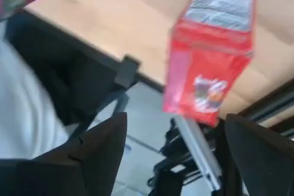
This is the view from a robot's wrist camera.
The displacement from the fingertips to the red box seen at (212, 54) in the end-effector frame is 2 centimeters to the right, 3 centimeters up and 1 centimeter forward.
